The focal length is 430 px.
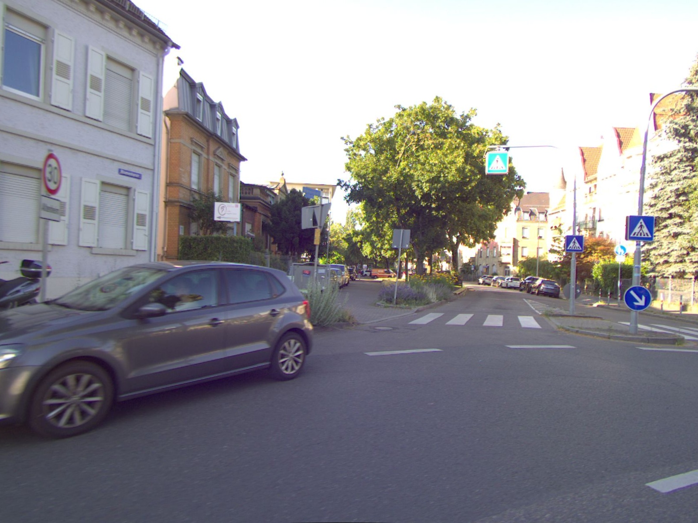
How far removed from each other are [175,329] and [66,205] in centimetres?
994

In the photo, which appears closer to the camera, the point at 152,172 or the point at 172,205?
the point at 152,172

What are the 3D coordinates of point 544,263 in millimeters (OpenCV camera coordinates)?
(25897, 294, 57352)

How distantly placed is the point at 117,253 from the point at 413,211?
17.1m

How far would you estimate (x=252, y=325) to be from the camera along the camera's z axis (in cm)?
494

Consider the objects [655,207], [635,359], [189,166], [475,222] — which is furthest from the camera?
[475,222]

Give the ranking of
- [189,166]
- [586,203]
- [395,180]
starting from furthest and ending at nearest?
[586,203] → [395,180] → [189,166]

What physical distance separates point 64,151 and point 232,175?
51.5 feet

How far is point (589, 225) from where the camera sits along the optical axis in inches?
2115

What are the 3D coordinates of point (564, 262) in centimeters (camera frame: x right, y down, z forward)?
(2172, 8, 4371)

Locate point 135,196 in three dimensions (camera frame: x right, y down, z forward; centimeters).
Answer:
(-680, -199, 1358)

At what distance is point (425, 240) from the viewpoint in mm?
26085

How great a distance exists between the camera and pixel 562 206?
61163 millimetres

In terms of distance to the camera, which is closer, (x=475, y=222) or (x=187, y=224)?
(x=187, y=224)

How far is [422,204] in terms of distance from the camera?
2498 centimetres

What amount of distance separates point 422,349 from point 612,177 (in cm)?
5084

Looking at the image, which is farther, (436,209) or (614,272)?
(614,272)

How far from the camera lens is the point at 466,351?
26.1 ft

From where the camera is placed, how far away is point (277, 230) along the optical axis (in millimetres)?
32118

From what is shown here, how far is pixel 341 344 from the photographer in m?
8.61

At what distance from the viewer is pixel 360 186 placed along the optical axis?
2597cm

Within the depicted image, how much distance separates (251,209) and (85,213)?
1802 cm

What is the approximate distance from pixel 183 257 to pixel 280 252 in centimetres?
1695
